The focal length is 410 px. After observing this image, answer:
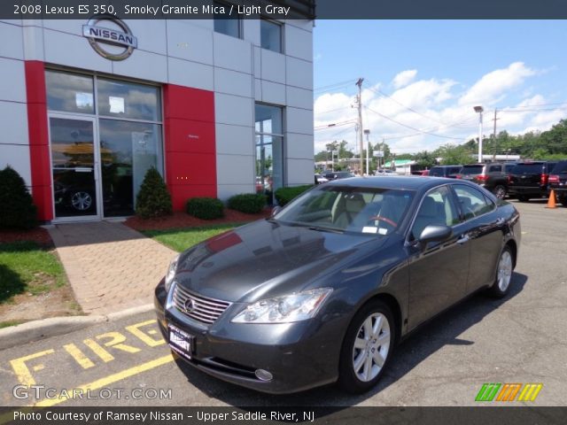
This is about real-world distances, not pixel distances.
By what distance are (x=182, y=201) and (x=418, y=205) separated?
28.5 feet

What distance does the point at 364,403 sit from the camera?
2.90 meters

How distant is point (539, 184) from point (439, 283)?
1827 cm

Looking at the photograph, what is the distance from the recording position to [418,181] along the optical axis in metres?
4.39

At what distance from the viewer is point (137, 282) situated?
5.70m

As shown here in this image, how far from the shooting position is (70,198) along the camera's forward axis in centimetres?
983

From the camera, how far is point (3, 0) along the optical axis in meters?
8.76

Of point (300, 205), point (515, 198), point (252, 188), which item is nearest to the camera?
point (300, 205)

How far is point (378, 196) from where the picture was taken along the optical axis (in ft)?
13.4

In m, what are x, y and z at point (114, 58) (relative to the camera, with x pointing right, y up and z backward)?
(-4.16, 3.79, -10.18)

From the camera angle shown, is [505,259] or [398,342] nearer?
[398,342]

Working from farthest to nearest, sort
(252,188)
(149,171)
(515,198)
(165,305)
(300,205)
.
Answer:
1. (515,198)
2. (252,188)
3. (149,171)
4. (300,205)
5. (165,305)

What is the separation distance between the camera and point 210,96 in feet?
39.7

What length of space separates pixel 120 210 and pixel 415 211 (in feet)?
29.1

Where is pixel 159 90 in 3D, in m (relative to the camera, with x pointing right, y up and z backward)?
(-3.42, 3.37, -11.44)

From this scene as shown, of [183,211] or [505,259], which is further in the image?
[183,211]

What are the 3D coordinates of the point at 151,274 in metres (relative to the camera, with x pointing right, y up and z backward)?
(-1.92, -0.91, -6.03)

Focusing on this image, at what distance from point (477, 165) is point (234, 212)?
1439 centimetres

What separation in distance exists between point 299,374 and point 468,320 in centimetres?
263

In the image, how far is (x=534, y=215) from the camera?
13977mm

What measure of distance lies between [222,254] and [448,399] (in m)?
2.02

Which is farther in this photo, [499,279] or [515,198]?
[515,198]

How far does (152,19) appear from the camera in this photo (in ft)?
35.6
